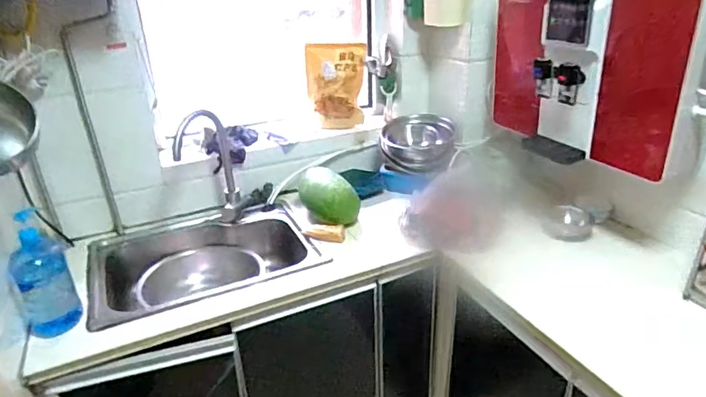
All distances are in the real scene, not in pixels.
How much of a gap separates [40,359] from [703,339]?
56.53 inches

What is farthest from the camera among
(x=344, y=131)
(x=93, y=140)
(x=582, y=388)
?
(x=344, y=131)

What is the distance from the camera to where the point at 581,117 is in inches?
46.29

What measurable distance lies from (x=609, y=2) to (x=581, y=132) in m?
0.304

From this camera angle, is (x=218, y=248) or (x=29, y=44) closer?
(x=29, y=44)

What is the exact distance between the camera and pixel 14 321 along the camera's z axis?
1056 millimetres

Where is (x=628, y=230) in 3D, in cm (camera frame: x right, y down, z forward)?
(71.4, 8.4, 124.0)

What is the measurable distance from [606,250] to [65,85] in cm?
154.6

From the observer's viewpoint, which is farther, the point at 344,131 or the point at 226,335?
the point at 344,131

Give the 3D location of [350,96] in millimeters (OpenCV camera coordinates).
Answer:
(-10, -360, 1697)

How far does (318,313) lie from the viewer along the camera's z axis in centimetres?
154.6

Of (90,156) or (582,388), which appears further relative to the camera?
(90,156)

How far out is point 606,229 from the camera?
1.278 meters

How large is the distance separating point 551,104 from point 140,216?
1.279 meters

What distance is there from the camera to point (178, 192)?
157.0 centimetres

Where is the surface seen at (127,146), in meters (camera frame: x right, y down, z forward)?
(-0.706, -0.164, 1.501)

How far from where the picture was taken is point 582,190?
4.677 ft

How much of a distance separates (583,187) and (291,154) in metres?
0.918

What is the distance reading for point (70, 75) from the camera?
133.7cm

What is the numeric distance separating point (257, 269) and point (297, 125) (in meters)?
0.568

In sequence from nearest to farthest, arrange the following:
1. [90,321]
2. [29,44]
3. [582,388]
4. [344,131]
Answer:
[582,388] < [90,321] < [29,44] < [344,131]

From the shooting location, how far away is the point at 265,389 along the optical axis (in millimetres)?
1477

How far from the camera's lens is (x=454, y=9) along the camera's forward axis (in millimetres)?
1501
